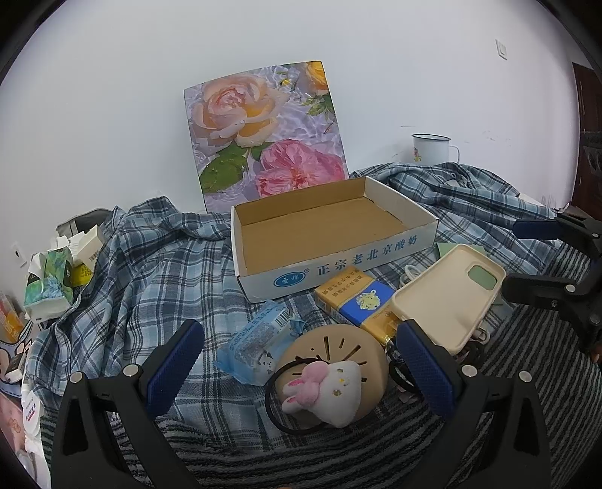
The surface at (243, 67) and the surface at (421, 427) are 621 mm apart.
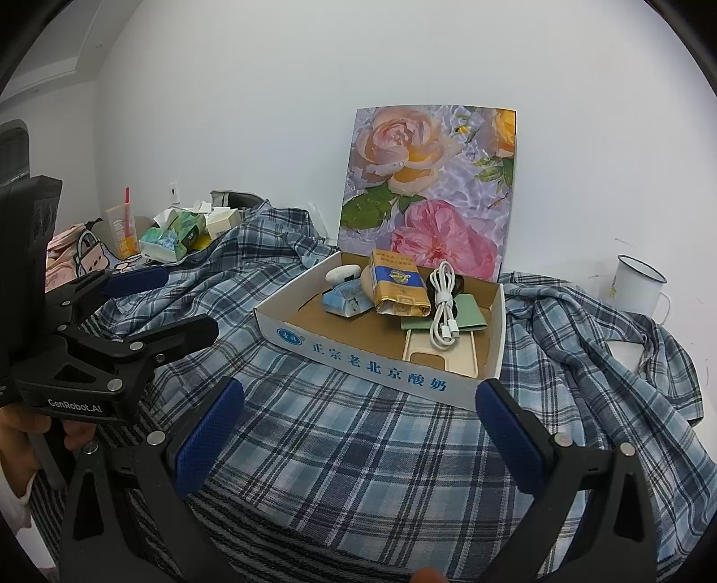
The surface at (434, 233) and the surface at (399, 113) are 232 mm apart.
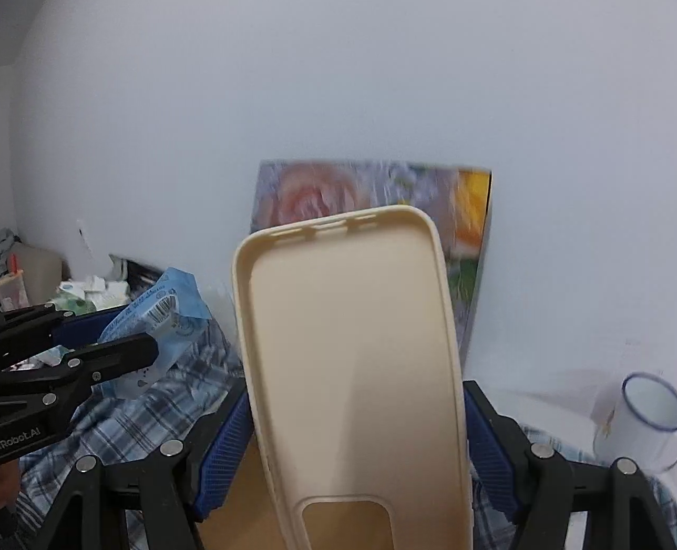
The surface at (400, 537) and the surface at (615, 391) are 445 mm apart.
